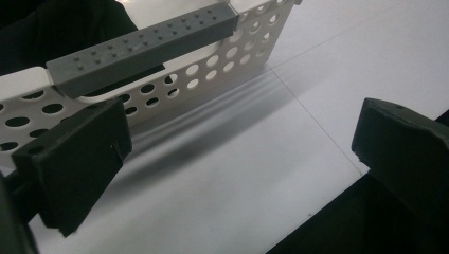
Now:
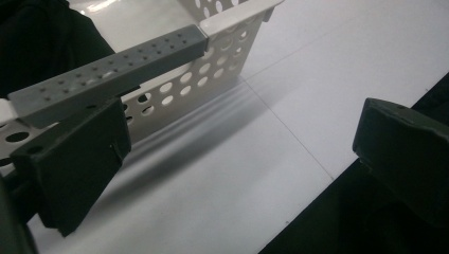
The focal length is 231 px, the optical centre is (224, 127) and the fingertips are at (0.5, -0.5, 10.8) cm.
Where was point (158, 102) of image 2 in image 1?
[183, 84]
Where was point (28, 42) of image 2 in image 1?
[64, 22]
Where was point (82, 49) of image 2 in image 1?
[112, 31]
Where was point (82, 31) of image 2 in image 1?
[113, 16]
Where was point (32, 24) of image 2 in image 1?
[69, 5]
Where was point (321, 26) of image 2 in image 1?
[355, 16]
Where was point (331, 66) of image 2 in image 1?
[364, 57]
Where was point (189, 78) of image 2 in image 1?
[215, 62]
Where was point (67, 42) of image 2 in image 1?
[99, 26]
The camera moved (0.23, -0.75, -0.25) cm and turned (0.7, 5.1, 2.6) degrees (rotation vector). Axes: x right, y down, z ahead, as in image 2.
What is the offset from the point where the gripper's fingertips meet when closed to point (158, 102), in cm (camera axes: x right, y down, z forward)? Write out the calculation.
Same point in image 1: (183, 84)
Lens distortion: small, but the point shifts too little to triangulate reliably
Depth by eye ≈ 14.5 cm
Right of the camera = (x - centre x) · depth / focal length = (158 - 224) · 14.5 / 231 = -4.1 cm
Down from the camera = (y - centre y) · depth / focal length = (102 - 127) · 14.5 / 231 = -1.6 cm
Offset = (right, down, depth) - fingertips = (-4.1, -1.6, 14.5) - (0.5, -0.5, 10.8) = (-4.6, -1.1, 3.7) cm
Between the fingers? no
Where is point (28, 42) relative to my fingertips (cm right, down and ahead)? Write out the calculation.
Same point in image 1: (64, 22)
Lens distortion: small
With the camera's turn undone = (64, 22) rotated by (-0.7, -5.1, -2.6) degrees = (28, 26)
Shift in y = 26 - 42 = -16 px
Pixels from centre = 26 - 127 = -101 px
Depth = (focal length · move down - pixels from centre · move ahead) / shift = (231 · (-0.75) - (-101) · (-0.25)) / (-16) = (-173.25 - 25.25) / (-16) = -198.5 / (-16) = 12.4 cm
Right of the camera ≈ -10.7 cm
Down from the camera ≈ -4.6 cm
Offset = (right, down, depth) - fingertips = (-10.7, -4.6, 12.4) - (0.5, -0.5, 10.8) = (-11.2, -4.1, 1.6) cm
Between the fingers? no
